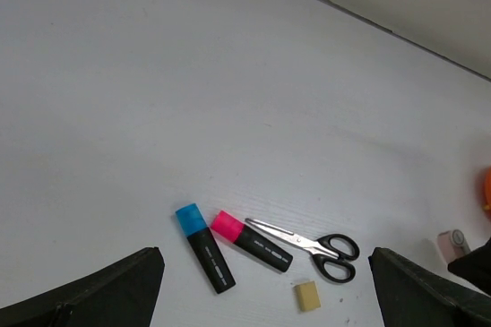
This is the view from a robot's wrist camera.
How far to go forward till I'm level with the black-handled steel scissors @ column 324, row 253, in m?
Answer:
roughly 0.164 metres
Tell me how far the end effector's fingertips are from the blue-capped marker @ column 199, row 236. I need it in m.
Answer:
roughly 0.252 metres
